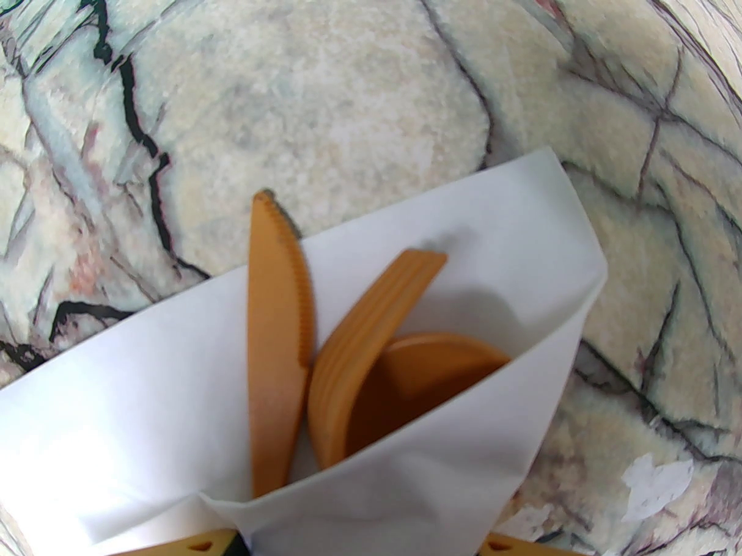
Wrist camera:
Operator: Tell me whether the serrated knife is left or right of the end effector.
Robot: Hmm, left.
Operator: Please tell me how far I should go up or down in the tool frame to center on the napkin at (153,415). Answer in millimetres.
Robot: Go 23 mm up.
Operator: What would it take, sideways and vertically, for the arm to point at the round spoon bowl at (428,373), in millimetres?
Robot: 11 mm to the right and 42 mm up should do it.
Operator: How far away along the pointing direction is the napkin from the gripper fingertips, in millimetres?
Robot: Around 10 mm forward.
